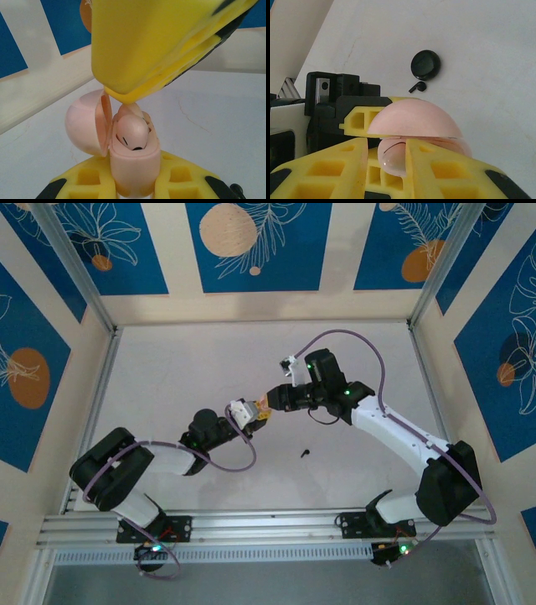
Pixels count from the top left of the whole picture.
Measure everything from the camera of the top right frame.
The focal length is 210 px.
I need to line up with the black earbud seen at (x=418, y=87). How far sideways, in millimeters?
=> 51 millimeters right.
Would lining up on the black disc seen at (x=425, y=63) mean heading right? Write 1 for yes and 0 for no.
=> 1
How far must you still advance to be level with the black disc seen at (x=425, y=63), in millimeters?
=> About 223 millimeters.
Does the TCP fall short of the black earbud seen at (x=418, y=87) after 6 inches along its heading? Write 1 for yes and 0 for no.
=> 1
